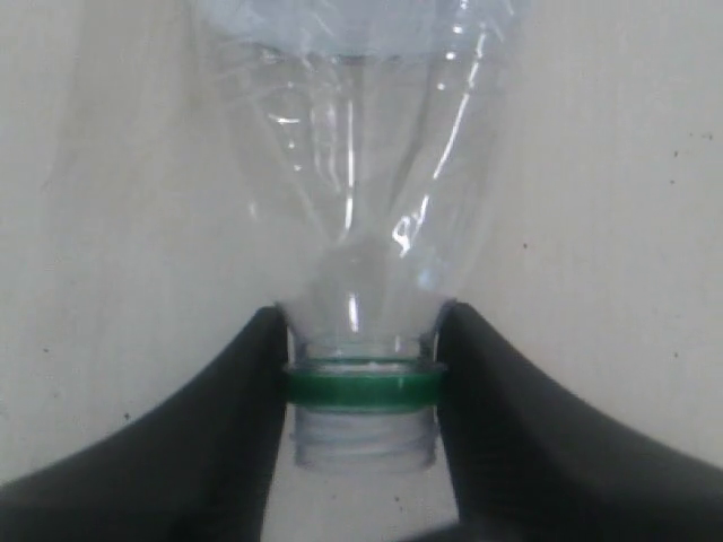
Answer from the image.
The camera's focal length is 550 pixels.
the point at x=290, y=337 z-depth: 13 centimeters
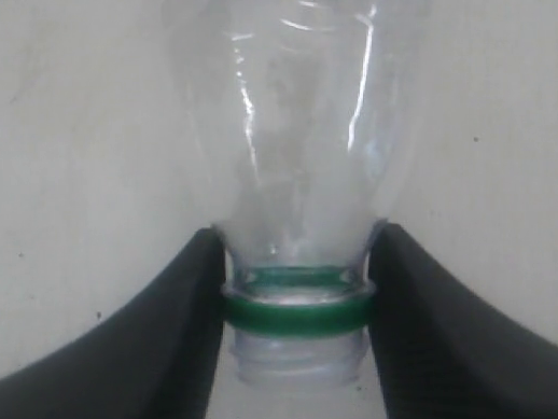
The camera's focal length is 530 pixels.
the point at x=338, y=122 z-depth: 14 centimeters
